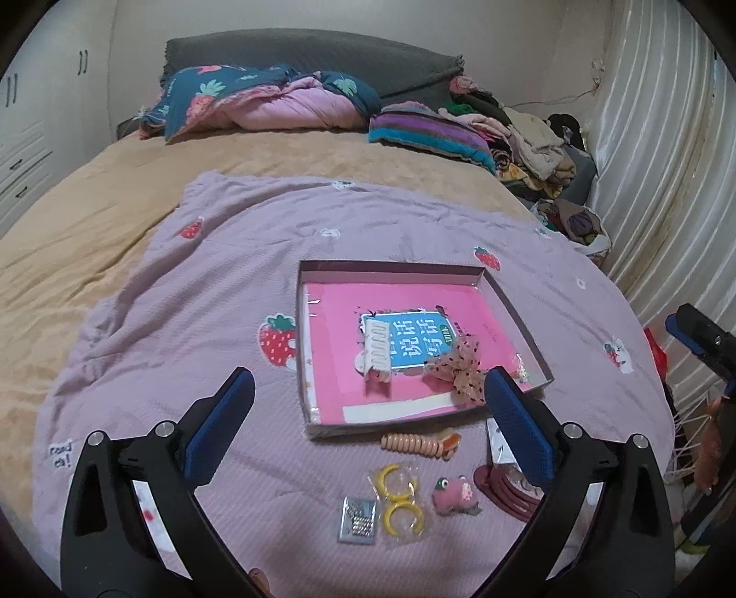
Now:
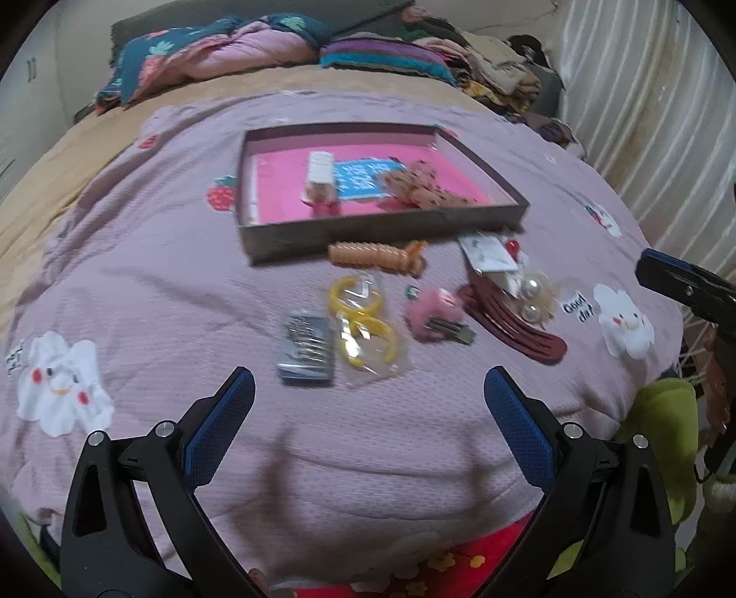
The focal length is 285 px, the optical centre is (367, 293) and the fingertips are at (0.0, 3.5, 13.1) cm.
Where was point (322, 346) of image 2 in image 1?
[370, 522]
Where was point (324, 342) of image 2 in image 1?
[370, 520]
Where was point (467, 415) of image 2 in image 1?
[463, 565]
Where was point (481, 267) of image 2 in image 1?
[498, 459]
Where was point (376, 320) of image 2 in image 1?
[411, 505]
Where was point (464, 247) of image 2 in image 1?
[489, 430]
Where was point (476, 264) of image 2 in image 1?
[495, 454]
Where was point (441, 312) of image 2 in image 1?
[461, 505]
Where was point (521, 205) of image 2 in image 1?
[548, 381]
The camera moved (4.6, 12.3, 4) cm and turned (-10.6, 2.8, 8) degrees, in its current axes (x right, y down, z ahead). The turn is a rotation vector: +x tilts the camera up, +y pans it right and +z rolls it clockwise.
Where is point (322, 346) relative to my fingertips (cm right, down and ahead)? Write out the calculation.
Match in image 1: (370, 522)
Lens distortion: too large to triangulate
Depth ~ 17.8 cm
Right of the camera = (x - centre x) * depth / focal length = (322 - 367) * 17.8 / 285 = -2.8 cm
Down from the camera = (y - centre y) * depth / focal length = (346 - 293) * 17.8 / 285 = 3.3 cm
From the fingertips = (right, down, depth) - fingertips = (-2.8, 3.3, 17.8) - (0.0, 3.5, 13.1) = (-2.8, -0.2, 4.7) cm
Would the fingertips close on that exact spot? no
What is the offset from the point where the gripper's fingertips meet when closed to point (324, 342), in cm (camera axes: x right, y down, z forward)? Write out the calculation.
Match in image 1: (370, 520)
Lens distortion: too large to triangulate
Depth ~ 17.9 cm
Right of the camera = (x - centre x) * depth / focal length = (324 - 367) * 17.9 / 285 = -2.7 cm
Down from the camera = (y - centre y) * depth / focal length = (342 - 293) * 17.9 / 285 = 3.1 cm
From the fingertips = (right, down, depth) - fingertips = (-2.7, 3.1, 17.9) - (0.0, 3.5, 13.1) = (-2.7, -0.4, 4.8) cm
Would the fingertips close on that exact spot? no
